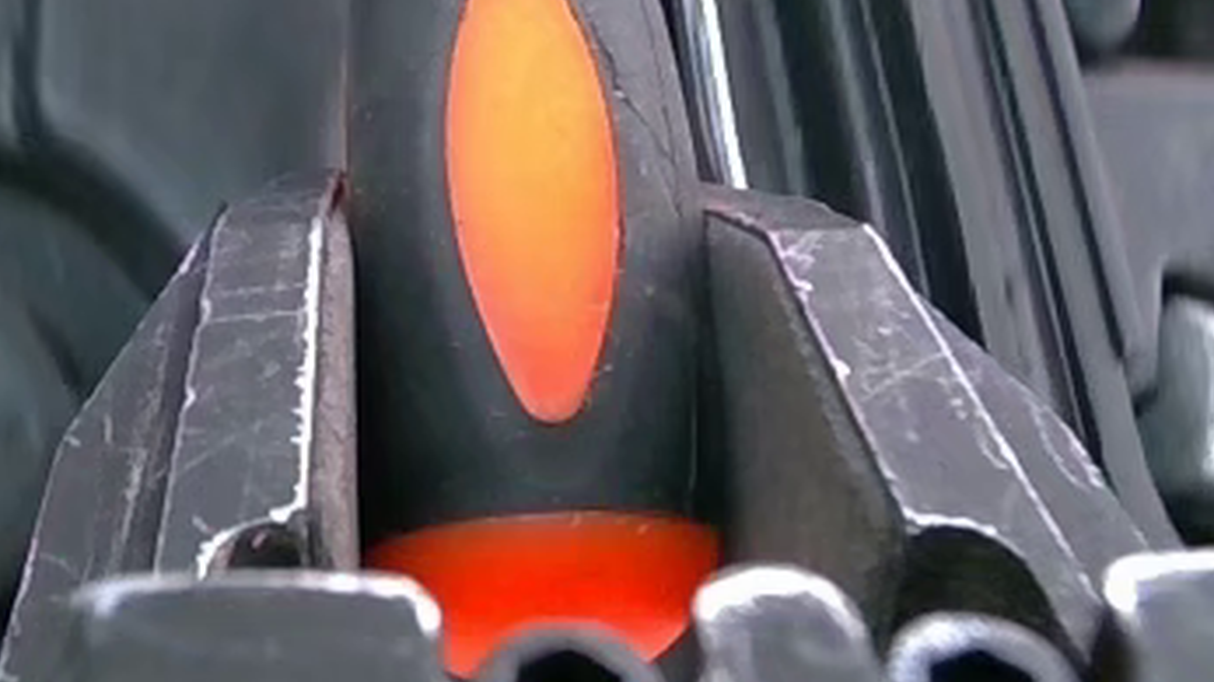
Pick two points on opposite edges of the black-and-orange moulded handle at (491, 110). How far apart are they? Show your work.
Physical size ~ 2.2 cm
Endpoints: (349, 117), (681, 101)
Size in the image = sqrt((681 - 349)**2 + (117 - 101)**2) = 332 px
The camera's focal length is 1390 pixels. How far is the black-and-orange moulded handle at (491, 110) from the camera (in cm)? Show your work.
Distance = focal length * physical size / size in the image = 1390 * 2.2 / 332 = 9.2 cm
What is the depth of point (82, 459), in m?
0.07
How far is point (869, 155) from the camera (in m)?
0.15
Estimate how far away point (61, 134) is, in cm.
12.2
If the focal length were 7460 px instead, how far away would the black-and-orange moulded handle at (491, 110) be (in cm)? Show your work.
Distance = focal length * physical size / size in the image = 7460 * 2.2 / 332 = 49.4 cm
